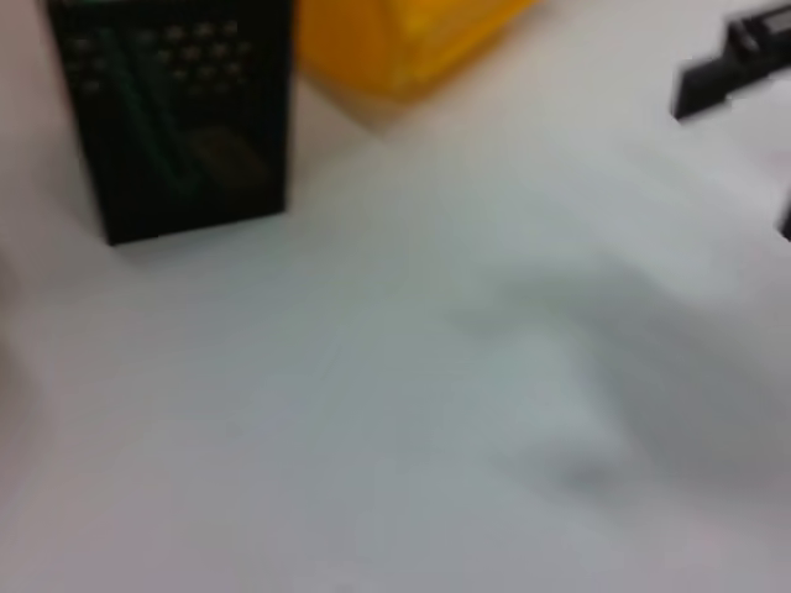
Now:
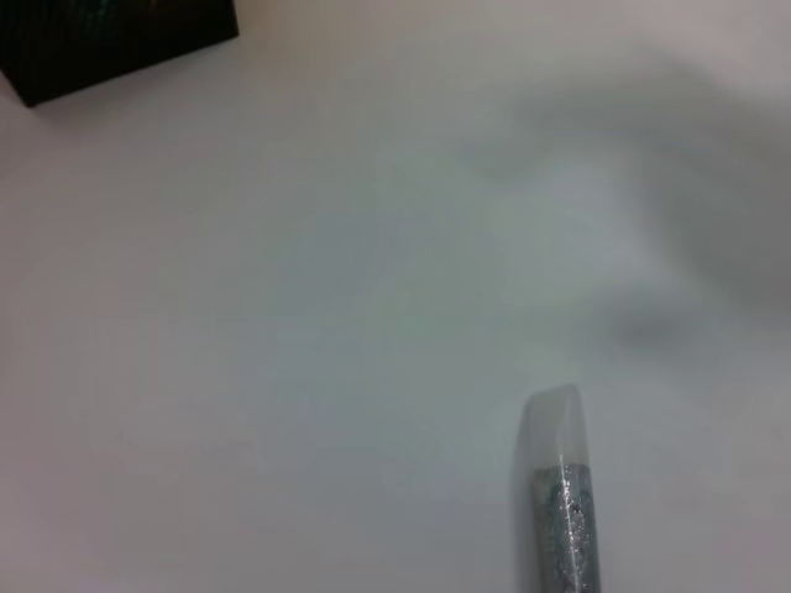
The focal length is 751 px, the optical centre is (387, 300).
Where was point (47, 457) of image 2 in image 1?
[78, 535]
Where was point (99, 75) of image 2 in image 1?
[172, 229]
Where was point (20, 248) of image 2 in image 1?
[84, 358]
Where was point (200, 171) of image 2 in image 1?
[241, 312]
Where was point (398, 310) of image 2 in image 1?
[388, 446]
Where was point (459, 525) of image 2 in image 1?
out of view
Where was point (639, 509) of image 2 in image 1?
out of view
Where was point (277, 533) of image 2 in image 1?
out of view
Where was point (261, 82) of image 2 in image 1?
[299, 249]
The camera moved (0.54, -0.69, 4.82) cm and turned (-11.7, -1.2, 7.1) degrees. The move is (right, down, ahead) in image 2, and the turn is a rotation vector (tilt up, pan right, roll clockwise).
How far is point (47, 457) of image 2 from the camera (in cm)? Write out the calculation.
Match in image 1: (78, 535)
Lens distortion: small
Corrected for the turn = (78, 535) rotated by (11.7, 1.2, -7.1) degrees = (130, 407)
Parallax in x = 130 - 47 = 83 px
Pixels from centre = 130 - 387 = -257 px
Depth = (focal length * move right - pixels from centre * move ahead) / parallax = (751 * 0.54 - (-257) * 4.82) / 83 = (405.54 - (-1238.74)) / 83 = 1644.28 / 83 = 19.8 cm
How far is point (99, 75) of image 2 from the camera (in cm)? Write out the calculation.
Match in image 1: (172, 229)
Lens distortion: small
Corrected for the turn = (172, 229) rotated by (11.7, 1.2, -7.1) degrees = (164, 98)
Parallax in x = 164 - 99 = 65 px
Pixels from centre = 164 - 387 = -223 px
Depth = (focal length * move right - pixels from centre * move ahead) / parallax = (751 * 0.54 - (-223) * 4.82) / 65 = (405.54 - (-1074.86)) / 65 = 1480.4 / 65 = 22.8 cm
